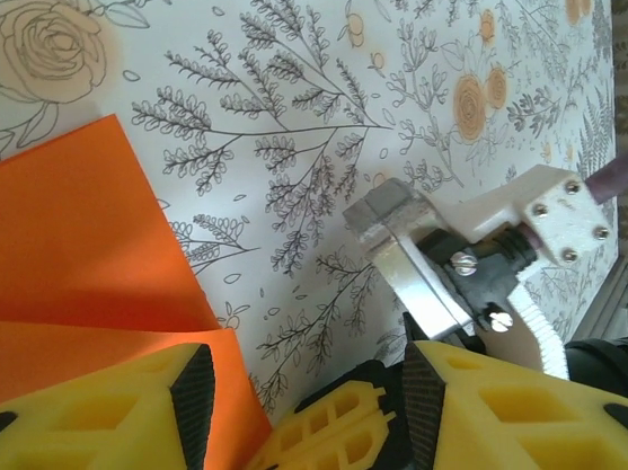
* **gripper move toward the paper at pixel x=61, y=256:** 2.5 in to the left, 0.4 in up, 0.9 in forward
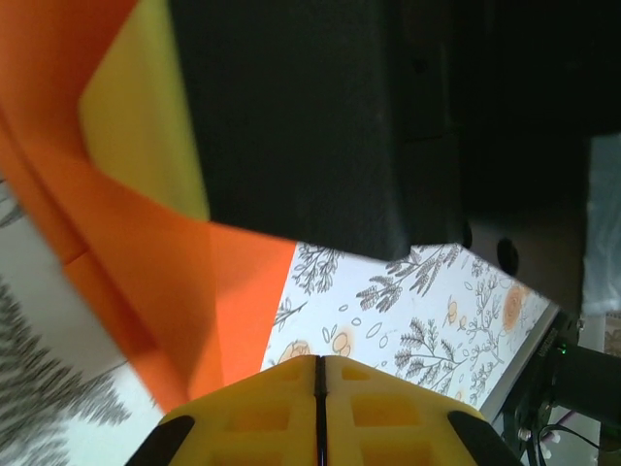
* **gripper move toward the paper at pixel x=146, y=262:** 1.8 in to the left, 0.9 in up, 0.6 in forward
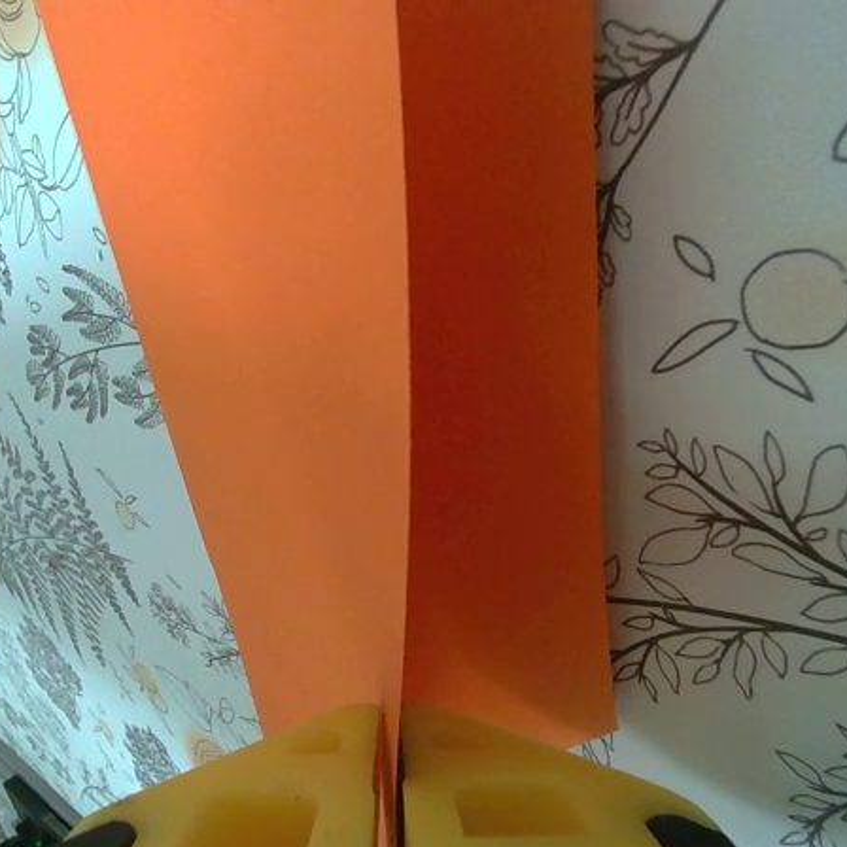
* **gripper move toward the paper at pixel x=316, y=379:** 0.4 in to the left, 1.5 in up, 1.1 in forward
